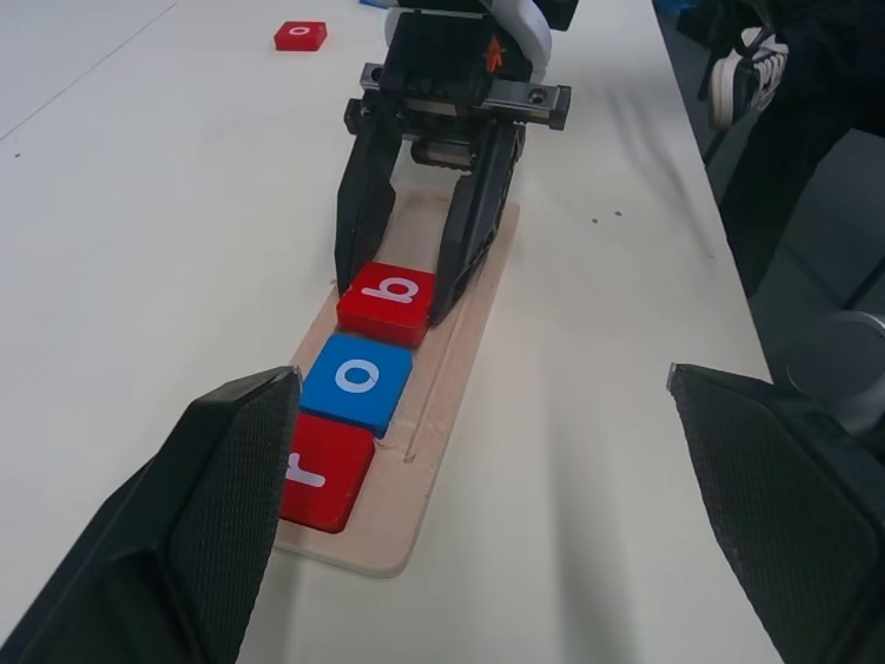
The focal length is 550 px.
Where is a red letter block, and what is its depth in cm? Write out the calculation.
Position in the image: (385, 305)
Opposite edges: (342, 294), (428, 311)
Apparent span = √((428 − 342)² + (311 − 294)²) = 88 px
Physical span ≈ 3.1 cm
Distance = focal length × physical span ÷ apparent span = 550 × 3.1 ÷ 88 = 19.4 cm
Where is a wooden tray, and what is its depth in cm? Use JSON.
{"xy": [376, 542], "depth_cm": 14.7}
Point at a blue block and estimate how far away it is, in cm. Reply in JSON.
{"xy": [354, 383], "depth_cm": 17.4}
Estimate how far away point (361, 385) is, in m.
0.173
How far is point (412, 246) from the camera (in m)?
0.228
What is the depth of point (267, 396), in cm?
8.9
